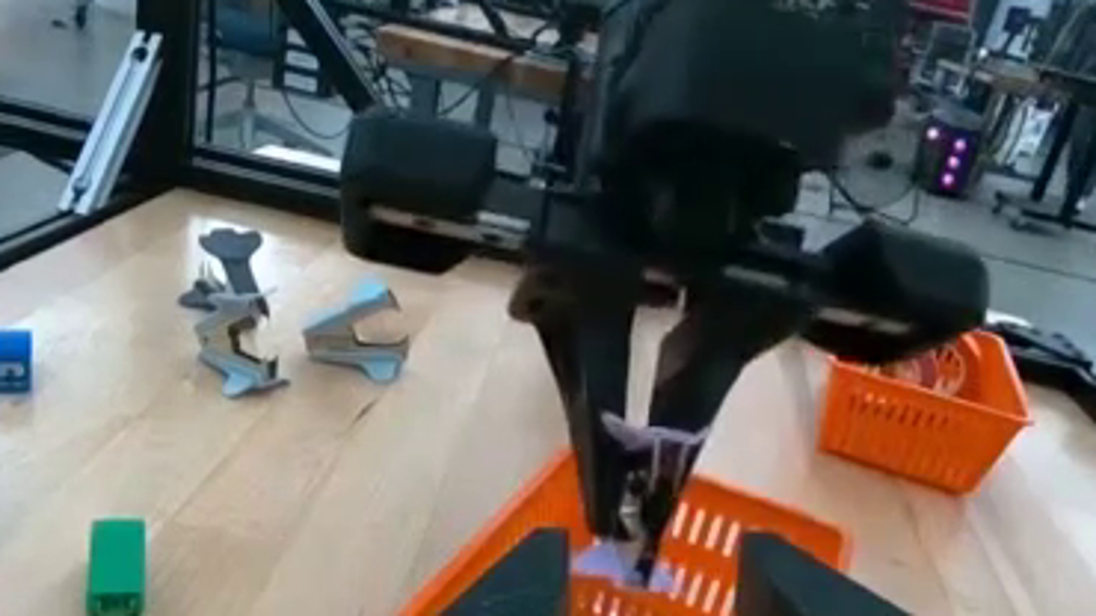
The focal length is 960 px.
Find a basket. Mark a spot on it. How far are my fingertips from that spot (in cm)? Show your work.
Where the fingertips would meet: at (665, 576), depth ~ 10.9 cm
Basket: at (910, 430), depth ~ 52.6 cm
Ahead = object depth - fingertip depth = 52.6 - 10.9 = 41.7 cm
Right of the fingertips ~ 17.6 cm
Down from the fingertips ~ -0.9 cm
Total distance = sqrt(ahead**2 + right**2 + down**2) = sqrt(41.7**2 + 17.6**2 + (-0.9)**2) = 45.3 cm
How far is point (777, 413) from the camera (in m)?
0.590
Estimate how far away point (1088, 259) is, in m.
3.850
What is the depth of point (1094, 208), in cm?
408.0
